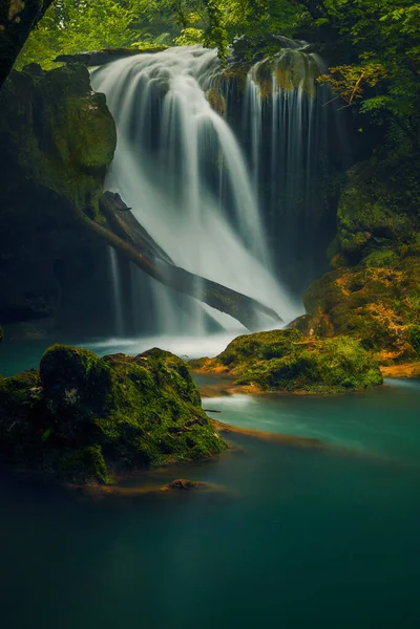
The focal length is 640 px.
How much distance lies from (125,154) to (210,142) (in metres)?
2.74

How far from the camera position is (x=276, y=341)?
39.5ft

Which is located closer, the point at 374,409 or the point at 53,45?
the point at 374,409

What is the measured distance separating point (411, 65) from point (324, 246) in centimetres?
614

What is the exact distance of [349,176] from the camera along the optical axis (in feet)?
63.9

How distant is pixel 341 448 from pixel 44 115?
43.5 feet

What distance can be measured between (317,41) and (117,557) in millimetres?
21192

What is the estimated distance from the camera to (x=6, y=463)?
20.6 ft

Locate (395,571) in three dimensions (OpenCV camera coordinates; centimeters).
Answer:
(134, 186, 464)

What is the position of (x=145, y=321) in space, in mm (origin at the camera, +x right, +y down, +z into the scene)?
(-2089, 221, 20781)

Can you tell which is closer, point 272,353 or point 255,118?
point 272,353

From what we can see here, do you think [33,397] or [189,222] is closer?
[33,397]

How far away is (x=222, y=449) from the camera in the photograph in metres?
7.03

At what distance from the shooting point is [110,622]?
155 inches

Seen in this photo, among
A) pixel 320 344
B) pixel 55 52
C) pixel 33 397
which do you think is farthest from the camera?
pixel 55 52

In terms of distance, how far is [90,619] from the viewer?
3.98m

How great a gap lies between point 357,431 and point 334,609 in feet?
14.2

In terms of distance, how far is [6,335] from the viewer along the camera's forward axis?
1861cm

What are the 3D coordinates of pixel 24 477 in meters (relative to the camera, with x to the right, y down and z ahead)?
(-1.72, 1.52, 5.98)

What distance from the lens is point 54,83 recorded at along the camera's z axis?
17281 millimetres

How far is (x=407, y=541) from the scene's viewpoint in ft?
16.8

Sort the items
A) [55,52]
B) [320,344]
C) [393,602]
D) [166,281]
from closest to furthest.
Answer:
[393,602] → [320,344] → [166,281] → [55,52]

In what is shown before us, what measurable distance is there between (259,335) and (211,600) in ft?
28.1
